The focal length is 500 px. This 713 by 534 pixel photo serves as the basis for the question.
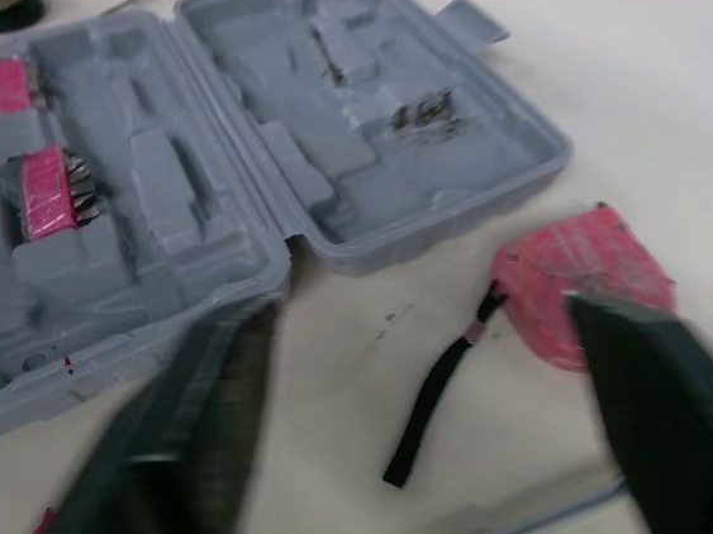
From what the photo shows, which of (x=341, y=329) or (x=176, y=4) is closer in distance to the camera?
(x=341, y=329)

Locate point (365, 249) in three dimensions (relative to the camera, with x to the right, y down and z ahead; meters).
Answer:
(0.003, -0.006, 0.179)

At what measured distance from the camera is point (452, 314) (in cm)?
17.6

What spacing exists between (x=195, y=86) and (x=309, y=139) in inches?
2.35

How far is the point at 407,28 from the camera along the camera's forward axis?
27.2 centimetres

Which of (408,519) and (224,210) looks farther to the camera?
(224,210)

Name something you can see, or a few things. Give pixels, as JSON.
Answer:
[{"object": "pink tape measure", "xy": [579, 286]}]

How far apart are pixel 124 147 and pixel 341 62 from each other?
0.108m

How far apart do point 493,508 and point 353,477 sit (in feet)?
0.134

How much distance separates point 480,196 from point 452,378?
7.2 centimetres

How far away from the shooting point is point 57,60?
249 millimetres

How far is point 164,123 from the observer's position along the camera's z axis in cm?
22.3

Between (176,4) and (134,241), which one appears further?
(176,4)

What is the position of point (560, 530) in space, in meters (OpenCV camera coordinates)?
(0.057, 0.074, 0.134)

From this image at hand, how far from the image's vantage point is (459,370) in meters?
0.166

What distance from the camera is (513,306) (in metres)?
0.174

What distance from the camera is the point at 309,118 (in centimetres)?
23.1

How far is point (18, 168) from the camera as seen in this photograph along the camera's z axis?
0.206 meters
